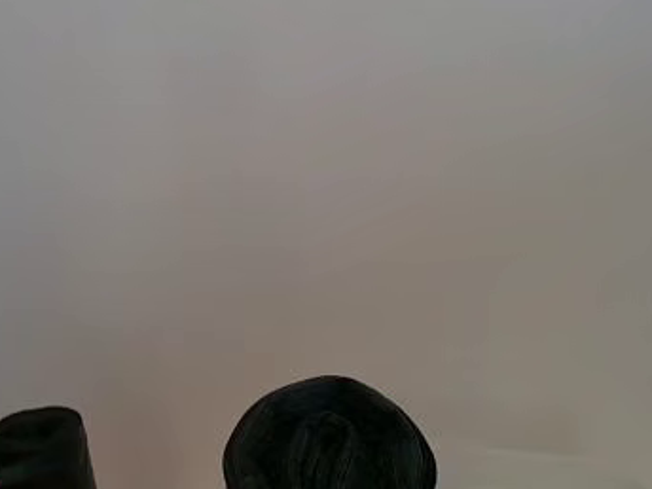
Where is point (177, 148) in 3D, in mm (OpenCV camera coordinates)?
(-90, -58, 450)

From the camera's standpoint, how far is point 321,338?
0.481 meters

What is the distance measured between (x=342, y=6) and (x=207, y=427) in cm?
29.8

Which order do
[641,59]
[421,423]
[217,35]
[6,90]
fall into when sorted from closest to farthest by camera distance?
[641,59]
[217,35]
[6,90]
[421,423]

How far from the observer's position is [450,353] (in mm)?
470

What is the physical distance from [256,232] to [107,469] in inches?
9.17

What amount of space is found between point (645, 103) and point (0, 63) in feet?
1.216

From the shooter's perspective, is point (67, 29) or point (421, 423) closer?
point (67, 29)

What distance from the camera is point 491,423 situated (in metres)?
0.484

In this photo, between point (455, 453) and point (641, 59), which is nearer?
point (641, 59)

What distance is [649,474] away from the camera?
0.480 m

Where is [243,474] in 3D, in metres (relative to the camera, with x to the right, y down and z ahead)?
(-0.015, 0.042, 0.134)

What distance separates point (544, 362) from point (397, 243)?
11.9 centimetres

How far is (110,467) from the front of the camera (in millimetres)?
551

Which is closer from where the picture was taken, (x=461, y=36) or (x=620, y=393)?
(x=461, y=36)

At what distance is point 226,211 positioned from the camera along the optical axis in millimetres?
459

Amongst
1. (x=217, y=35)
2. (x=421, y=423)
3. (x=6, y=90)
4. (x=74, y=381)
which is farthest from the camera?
(x=74, y=381)

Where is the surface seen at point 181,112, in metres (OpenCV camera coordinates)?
(-0.086, -0.078, 0.441)

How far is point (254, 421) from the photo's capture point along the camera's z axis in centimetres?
14.0

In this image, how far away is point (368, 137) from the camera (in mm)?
429

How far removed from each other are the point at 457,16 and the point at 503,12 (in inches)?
0.92

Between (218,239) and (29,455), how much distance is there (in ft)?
0.583

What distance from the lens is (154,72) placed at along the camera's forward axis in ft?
1.429
